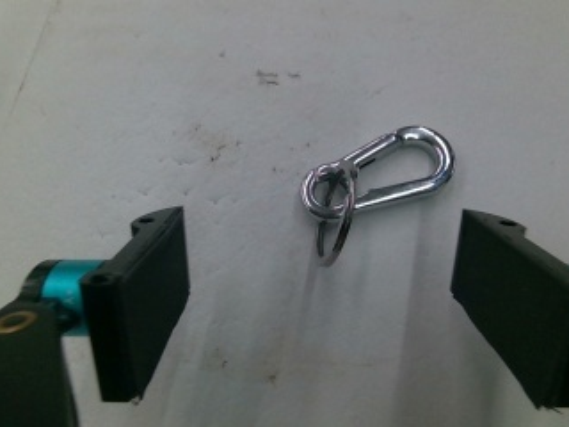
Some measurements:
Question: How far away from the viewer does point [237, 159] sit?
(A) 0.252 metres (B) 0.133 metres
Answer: B

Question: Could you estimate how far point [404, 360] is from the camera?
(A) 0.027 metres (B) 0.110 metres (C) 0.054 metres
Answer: B

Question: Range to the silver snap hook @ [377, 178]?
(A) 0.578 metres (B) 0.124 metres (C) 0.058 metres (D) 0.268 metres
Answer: B

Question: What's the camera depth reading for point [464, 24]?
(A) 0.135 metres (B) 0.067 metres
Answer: A

